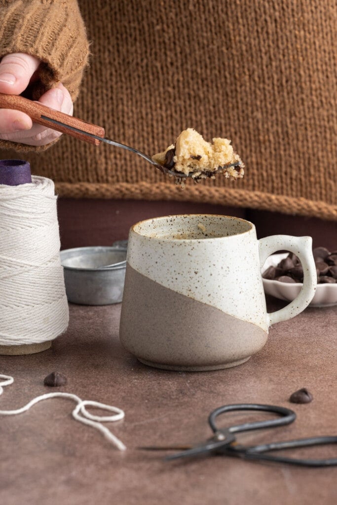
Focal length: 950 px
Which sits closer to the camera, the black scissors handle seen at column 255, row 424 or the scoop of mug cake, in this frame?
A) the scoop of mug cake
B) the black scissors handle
B
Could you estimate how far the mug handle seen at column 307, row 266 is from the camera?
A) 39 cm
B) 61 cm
B
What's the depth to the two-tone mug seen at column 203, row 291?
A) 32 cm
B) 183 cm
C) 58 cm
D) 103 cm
C
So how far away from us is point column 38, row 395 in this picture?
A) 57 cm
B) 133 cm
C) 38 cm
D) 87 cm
A
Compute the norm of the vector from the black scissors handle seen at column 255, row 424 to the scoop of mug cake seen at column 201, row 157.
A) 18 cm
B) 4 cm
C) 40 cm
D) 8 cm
A
